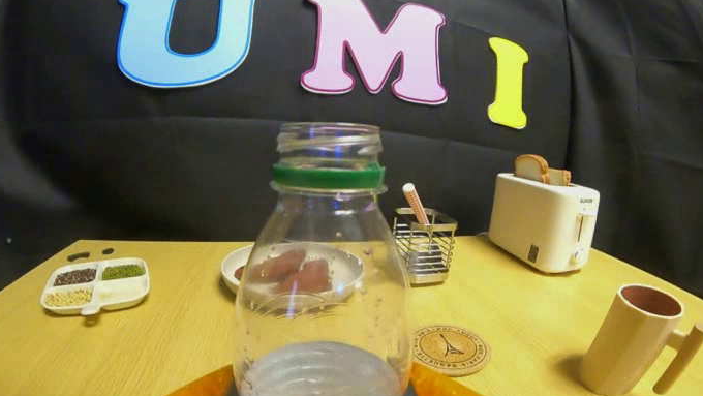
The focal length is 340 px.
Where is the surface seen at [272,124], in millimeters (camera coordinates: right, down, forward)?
(-150, -164, 627)

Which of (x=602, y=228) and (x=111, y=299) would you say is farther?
(x=602, y=228)

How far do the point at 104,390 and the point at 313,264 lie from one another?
10.34 inches

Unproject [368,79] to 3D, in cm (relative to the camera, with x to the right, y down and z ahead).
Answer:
(3.9, -29.0, 67.9)

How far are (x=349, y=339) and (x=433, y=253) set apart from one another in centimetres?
39.0

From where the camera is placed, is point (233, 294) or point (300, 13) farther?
point (300, 13)

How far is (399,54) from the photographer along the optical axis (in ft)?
2.29

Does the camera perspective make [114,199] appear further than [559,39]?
No

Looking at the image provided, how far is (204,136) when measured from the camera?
0.59 metres

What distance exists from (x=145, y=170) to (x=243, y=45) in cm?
33.6

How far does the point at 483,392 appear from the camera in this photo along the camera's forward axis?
22.2cm

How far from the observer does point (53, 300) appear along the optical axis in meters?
0.27

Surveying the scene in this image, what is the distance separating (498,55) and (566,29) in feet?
1.68

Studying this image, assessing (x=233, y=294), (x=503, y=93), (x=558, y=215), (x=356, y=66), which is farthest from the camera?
(x=503, y=93)

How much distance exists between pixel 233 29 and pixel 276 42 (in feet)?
0.31

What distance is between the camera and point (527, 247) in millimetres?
545

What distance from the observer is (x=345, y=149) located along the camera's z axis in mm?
89

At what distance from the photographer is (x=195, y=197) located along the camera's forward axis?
0.60 meters

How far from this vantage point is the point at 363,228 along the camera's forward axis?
0.302 feet

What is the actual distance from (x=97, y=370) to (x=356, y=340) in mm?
283

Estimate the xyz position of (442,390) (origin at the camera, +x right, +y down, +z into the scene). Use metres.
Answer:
(0.036, 0.081, 0.104)

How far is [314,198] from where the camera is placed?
0.295 feet

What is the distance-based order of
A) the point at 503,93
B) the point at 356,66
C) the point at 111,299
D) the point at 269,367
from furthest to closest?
the point at 503,93
the point at 356,66
the point at 111,299
the point at 269,367
